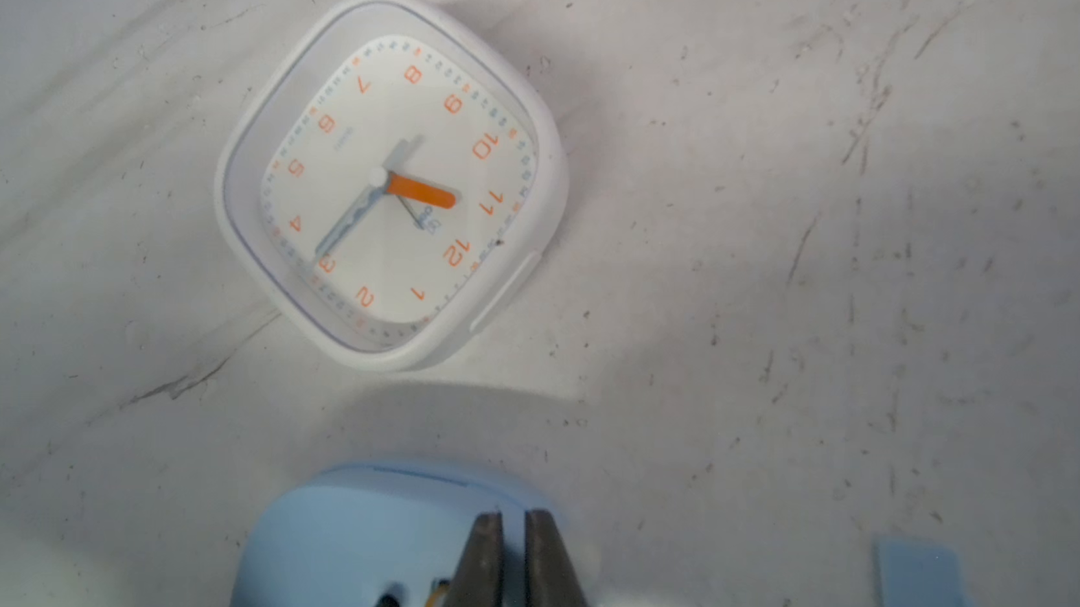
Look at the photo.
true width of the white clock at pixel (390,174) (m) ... 0.093
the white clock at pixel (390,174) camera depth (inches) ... 5.1
